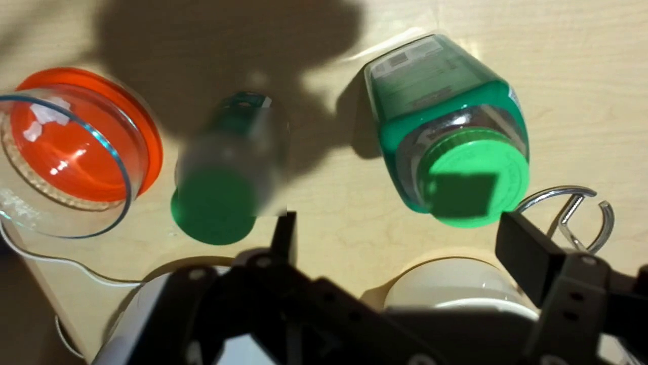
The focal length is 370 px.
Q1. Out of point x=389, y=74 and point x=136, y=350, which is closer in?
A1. point x=136, y=350

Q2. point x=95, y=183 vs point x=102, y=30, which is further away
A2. point x=95, y=183

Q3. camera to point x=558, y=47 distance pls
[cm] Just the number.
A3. 35.5

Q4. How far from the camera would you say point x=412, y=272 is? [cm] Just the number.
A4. 49.6

